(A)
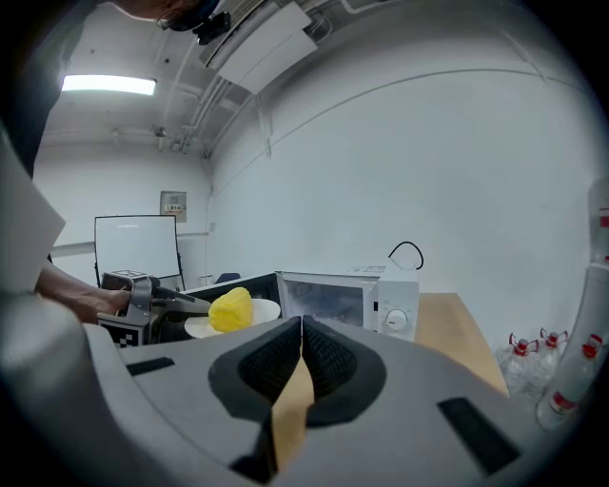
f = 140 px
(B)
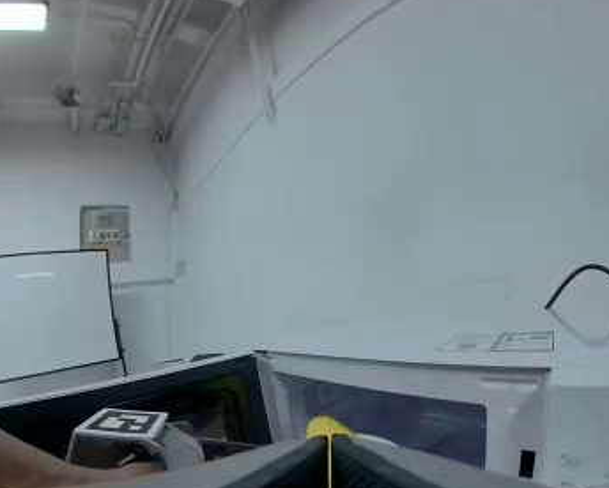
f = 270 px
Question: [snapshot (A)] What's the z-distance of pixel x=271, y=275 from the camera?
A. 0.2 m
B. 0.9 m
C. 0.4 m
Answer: C

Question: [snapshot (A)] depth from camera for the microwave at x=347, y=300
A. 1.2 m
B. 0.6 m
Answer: B

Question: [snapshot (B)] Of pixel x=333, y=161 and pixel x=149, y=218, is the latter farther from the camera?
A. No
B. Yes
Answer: B

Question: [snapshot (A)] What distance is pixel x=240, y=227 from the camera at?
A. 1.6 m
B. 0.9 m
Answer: A

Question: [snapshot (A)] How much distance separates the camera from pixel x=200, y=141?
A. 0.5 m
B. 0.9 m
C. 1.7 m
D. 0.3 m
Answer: C

